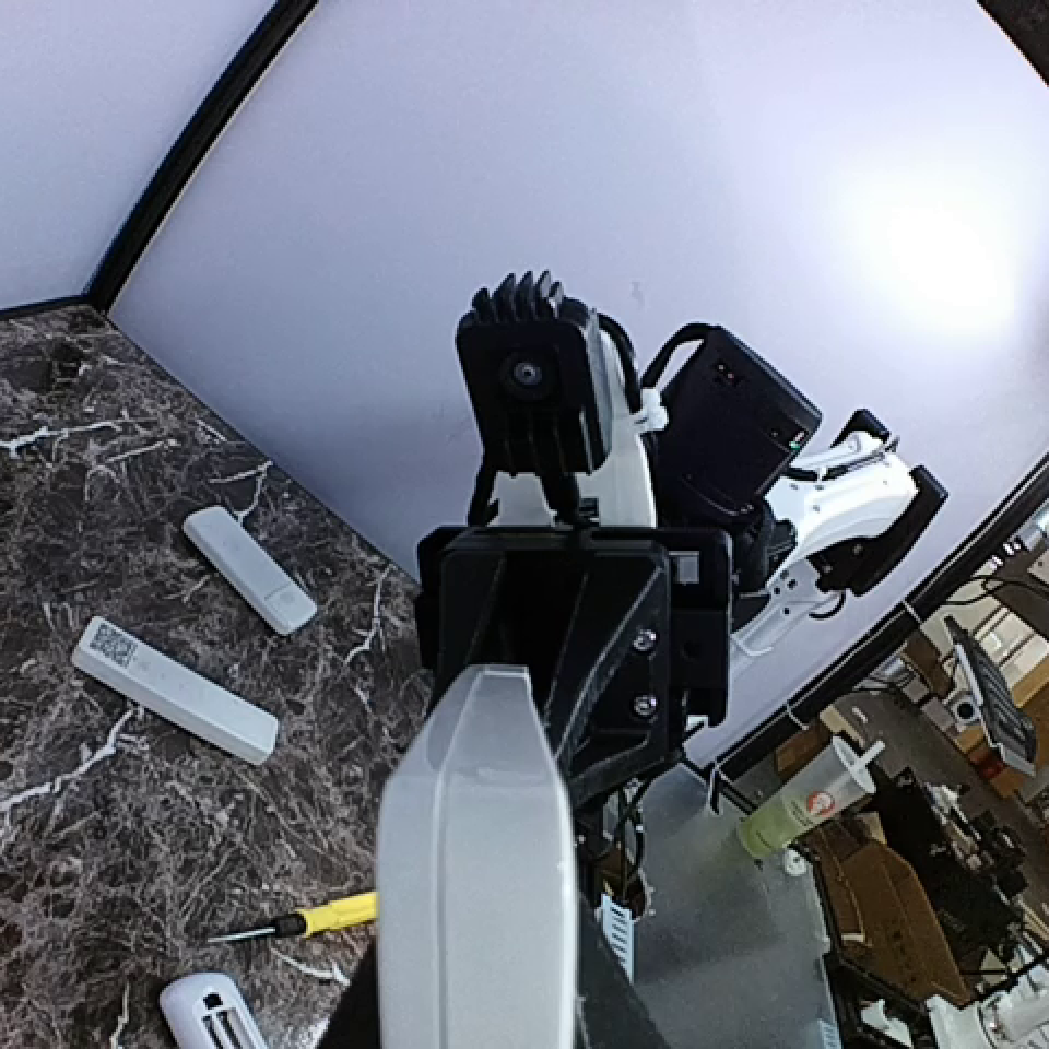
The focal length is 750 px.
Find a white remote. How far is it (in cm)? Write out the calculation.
Pixel: (278, 599)
Endpoints: (196, 512), (301, 624)
Size in the image = √((301 - 196)² + (624 - 512)²) = 154 px
Real size ≈ 13.3 cm
Depth = focal length × real size / size in the image = 750 × 13.3 / 154 = 64.8 cm
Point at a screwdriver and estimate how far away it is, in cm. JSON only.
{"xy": [346, 912], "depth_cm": 42.5}
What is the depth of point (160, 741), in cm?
44.4
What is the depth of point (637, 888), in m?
0.67
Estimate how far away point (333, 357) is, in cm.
83.3
